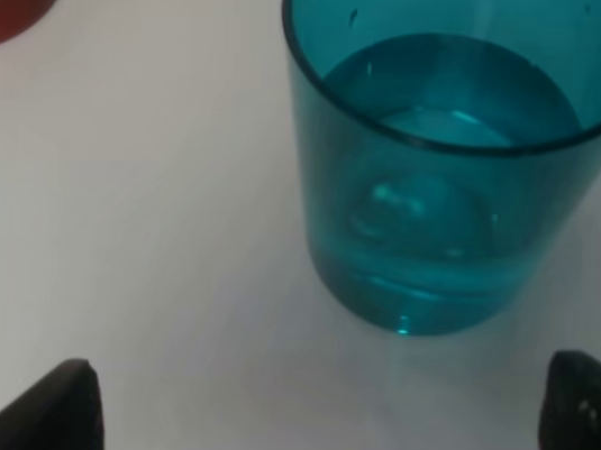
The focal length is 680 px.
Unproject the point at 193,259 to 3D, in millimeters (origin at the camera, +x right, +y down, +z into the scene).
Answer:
(-31, 10, 201)

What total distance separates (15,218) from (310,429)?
0.363 ft

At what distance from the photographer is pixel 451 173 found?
116 mm

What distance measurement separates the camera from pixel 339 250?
164 mm

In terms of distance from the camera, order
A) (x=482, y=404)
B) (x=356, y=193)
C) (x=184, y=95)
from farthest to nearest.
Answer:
1. (x=184, y=95)
2. (x=482, y=404)
3. (x=356, y=193)

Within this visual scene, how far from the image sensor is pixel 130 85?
0.768ft

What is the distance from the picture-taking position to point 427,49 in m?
0.182

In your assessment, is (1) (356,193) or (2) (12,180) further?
(2) (12,180)

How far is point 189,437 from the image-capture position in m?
0.176

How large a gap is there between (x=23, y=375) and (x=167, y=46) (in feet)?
0.402

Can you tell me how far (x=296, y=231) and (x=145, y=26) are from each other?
10.3 centimetres

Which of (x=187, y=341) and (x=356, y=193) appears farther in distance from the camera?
(x=187, y=341)

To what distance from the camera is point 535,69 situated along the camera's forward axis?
170 millimetres

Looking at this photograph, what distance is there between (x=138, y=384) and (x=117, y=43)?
126 millimetres

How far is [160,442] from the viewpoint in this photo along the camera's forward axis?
6.90 inches

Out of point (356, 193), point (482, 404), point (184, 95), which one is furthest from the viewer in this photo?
point (184, 95)

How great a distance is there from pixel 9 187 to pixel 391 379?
5.18 inches

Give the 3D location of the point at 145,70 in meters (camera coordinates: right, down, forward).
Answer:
(-0.054, -0.054, 0.238)

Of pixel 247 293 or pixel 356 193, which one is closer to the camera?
pixel 356 193

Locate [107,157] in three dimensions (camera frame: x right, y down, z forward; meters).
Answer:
(-0.062, -0.022, 0.219)

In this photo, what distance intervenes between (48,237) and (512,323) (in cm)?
13.7

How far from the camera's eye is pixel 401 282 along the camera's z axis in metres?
0.161

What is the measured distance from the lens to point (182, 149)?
0.722 feet
